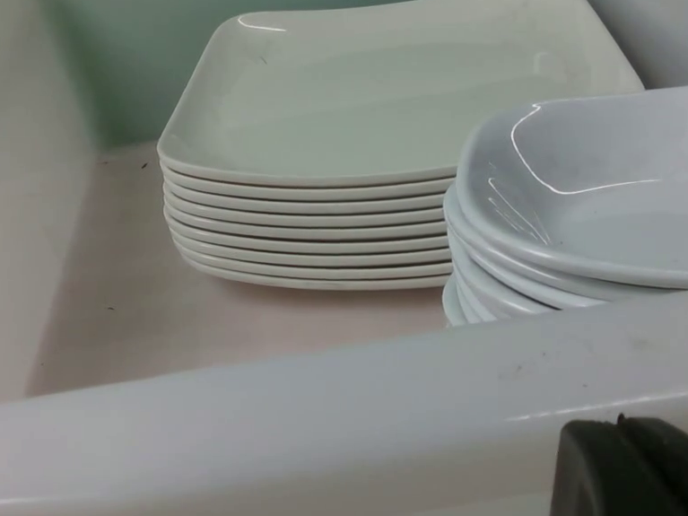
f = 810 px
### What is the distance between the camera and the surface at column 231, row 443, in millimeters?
139mm.

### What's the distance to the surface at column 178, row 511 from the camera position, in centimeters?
13.5cm.

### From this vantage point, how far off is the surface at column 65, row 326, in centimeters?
42.4cm.

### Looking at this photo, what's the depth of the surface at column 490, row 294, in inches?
9.3in.

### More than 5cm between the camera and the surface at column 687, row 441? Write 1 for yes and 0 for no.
1

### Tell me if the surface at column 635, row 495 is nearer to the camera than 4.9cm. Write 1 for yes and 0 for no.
0

